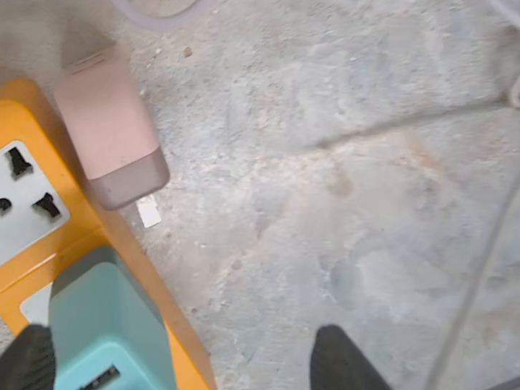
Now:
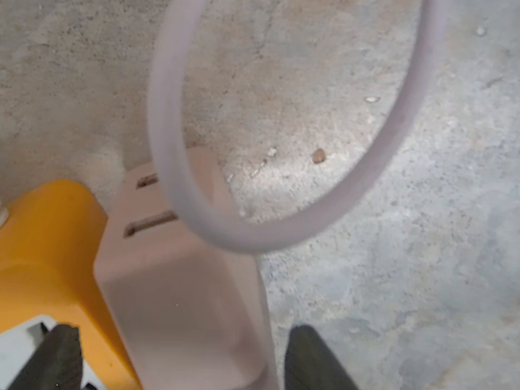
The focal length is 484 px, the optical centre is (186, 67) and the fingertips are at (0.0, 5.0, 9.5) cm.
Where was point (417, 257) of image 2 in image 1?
[254, 118]
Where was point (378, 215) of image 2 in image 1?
[228, 91]
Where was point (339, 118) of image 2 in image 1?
[197, 26]
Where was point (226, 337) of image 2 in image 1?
[137, 120]
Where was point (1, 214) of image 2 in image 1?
out of view
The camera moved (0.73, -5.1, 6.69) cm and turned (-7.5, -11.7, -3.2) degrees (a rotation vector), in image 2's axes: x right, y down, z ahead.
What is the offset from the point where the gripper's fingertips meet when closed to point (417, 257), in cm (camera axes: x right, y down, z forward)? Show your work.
In image 1: (254, 118)
Lens distortion: small
Corrected for the turn = (254, 118) rotated by (7.5, 11.7, 3.2) degrees = (357, 62)
Disparity in y = 62 - 257 = -195 px
Pixels from centre = 62 - 67 = -5 px
Depth = (focal length × move down - pixels from centre × move ahead) / disparity = (484 × (-5.1) - (-5) × 6.69) / (-195) = (-2468.4 - (-33.45)) / (-195) = -2434.95 / (-195) = 12.5 cm
Right of the camera ≈ 6.0 cm
Down from the camera ≈ 4.6 cm
From the fingertips = (right, down, depth) - fingertips = (6.0, 4.6, 12.5) - (0.0, 5.0, 9.5) = (6.0, -0.4, 3.0) cm
Between the fingers? no
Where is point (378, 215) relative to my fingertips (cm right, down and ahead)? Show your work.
In image 1: (228, 91)
Lens distortion: small
Corrected for the turn = (228, 91) rotated by (7.5, 11.7, 3.2) degrees = (331, 32)
Disparity in y = 32 - 215 = -183 px
Pixels from centre = 32 - 67 = -35 px
Depth = (focal length × move down - pixels from centre × move ahead) / disparity = (484 × (-5.1) - (-35) × 6.69) / (-183) = (-2468.4 - (-234.15)) / (-183) = -2234.25 / (-183) = 12.2 cm
Right of the camera ≈ 4.9 cm
Down from the camera ≈ 3.5 cm
From the fingertips = (right, down, depth) - fingertips = (4.9, 3.5, 12.2) - (0.0, 5.0, 9.5) = (4.9, -1.5, 2.7) cm
Between the fingers? no
